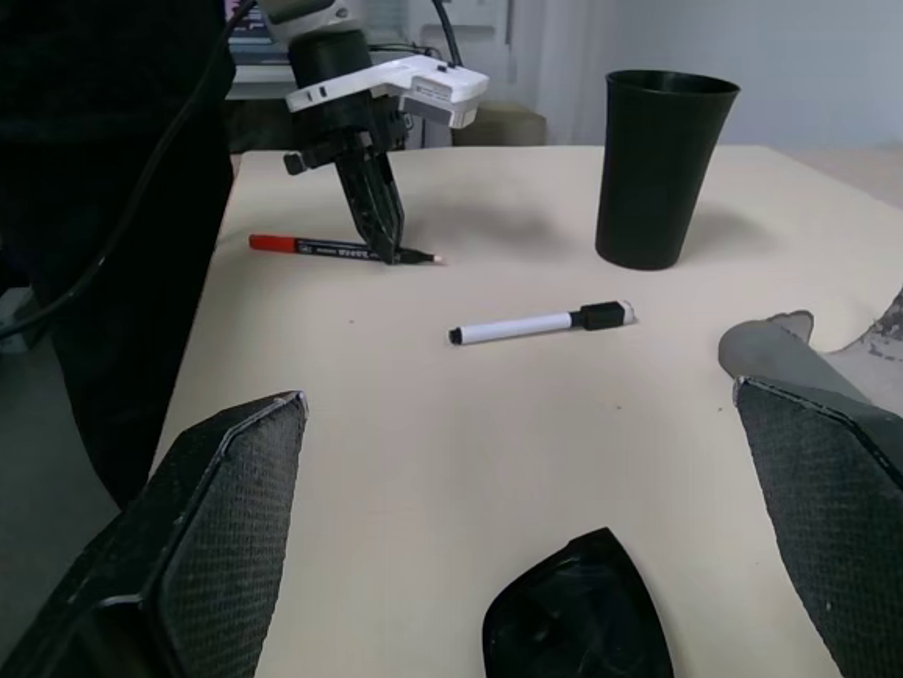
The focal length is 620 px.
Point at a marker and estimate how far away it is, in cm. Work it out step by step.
Position in the image: (603, 316)
Edge pixels: (450, 338), (633, 312)
Apparent size = √((633 - 450)² + (338 - 312)²) = 185 px
True size ≈ 10.9 cm
Distance = focal length · true size / apparent size = 620 · 10.9 / 185 = 36.5 cm
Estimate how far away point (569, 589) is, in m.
0.193
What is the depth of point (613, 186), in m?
0.406
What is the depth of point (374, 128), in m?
0.376
